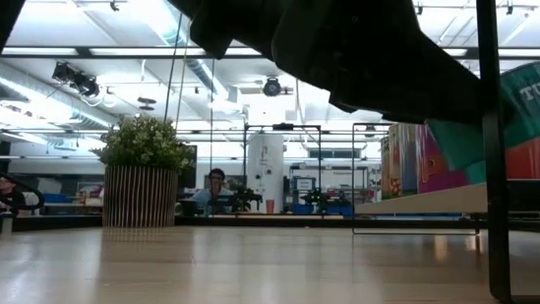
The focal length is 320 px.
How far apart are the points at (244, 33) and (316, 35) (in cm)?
12.2
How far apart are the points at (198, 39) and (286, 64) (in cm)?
13.9
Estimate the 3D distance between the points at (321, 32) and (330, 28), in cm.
0.7
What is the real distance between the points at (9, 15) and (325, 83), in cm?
42.5
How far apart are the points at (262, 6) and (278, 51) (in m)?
0.10
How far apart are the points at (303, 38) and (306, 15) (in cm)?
0.9
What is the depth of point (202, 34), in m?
0.24
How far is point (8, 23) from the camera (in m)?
0.36
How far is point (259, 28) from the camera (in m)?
0.21
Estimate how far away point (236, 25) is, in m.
0.22
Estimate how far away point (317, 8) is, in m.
0.12
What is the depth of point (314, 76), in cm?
13.7
